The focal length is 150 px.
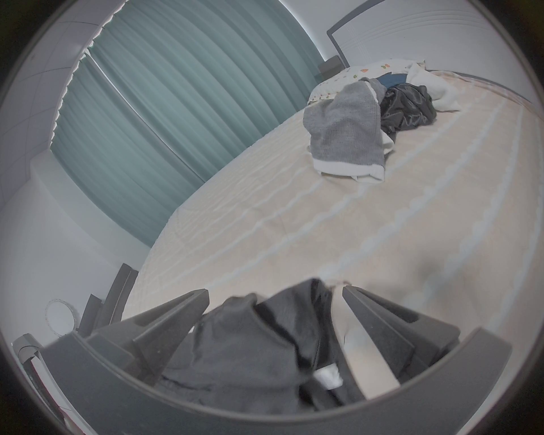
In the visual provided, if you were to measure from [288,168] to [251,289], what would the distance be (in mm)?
307

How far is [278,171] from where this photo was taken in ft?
1.338

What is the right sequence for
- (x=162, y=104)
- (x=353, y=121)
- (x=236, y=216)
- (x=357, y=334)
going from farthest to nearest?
1. (x=162, y=104)
2. (x=236, y=216)
3. (x=353, y=121)
4. (x=357, y=334)

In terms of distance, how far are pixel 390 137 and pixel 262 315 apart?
0.367 m

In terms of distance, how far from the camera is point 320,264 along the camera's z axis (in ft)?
0.554

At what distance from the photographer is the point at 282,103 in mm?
1147

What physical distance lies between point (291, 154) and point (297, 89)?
1.190 metres

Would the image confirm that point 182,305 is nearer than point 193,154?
Yes

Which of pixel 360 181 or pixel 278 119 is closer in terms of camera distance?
pixel 360 181

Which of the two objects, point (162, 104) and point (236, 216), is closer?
point (236, 216)

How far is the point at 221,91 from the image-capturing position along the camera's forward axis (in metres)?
1.015

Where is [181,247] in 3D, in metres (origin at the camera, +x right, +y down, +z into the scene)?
(-0.346, 0.116, 0.502)

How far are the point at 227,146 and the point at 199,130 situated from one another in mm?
324

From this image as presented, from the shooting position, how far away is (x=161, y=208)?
1.632 m

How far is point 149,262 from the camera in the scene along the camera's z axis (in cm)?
75.4

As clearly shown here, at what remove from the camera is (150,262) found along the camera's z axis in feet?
2.419

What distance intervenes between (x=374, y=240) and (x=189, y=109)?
162.5 centimetres

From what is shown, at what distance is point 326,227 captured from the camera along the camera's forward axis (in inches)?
7.74

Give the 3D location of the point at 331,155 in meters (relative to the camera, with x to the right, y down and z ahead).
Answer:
(0.103, -0.107, 0.236)

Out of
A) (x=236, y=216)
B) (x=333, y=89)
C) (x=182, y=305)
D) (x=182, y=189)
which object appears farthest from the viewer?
(x=182, y=189)

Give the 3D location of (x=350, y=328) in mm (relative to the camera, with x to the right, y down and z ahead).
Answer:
(72, 102, 107)

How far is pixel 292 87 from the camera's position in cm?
106.9

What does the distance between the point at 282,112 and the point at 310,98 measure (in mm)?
384
